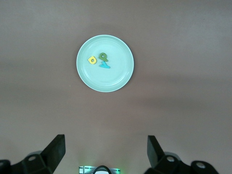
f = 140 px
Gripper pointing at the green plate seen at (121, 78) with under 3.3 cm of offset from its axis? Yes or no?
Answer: no
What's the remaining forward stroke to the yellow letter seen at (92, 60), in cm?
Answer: around 35.2 cm
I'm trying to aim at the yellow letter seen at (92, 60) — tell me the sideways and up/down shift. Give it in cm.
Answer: 7.4 cm to the left, then 11.7 cm up
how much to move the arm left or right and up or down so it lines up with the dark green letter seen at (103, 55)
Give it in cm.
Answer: 3.3 cm to the left, then 13.2 cm up
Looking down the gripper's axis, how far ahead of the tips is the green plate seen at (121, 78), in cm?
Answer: around 35.9 cm
